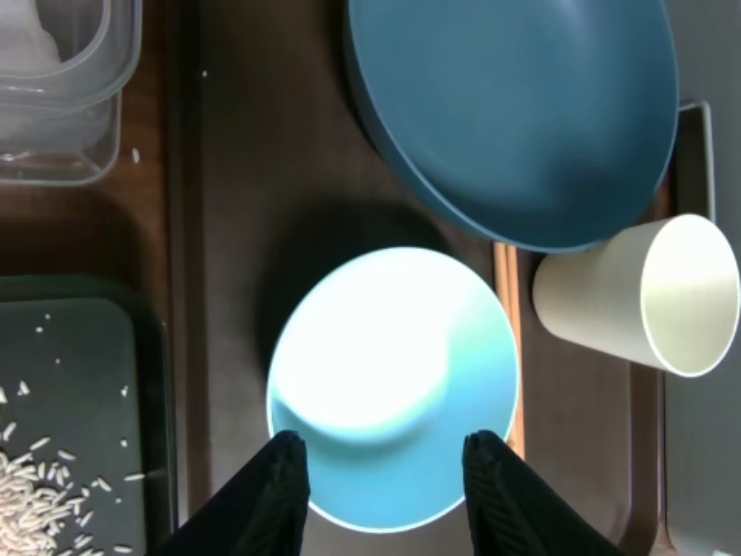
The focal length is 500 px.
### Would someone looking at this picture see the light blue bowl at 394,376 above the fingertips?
yes

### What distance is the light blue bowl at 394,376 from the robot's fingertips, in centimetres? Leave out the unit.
16.3

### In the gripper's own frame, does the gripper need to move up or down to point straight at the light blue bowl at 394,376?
down

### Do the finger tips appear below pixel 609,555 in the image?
no

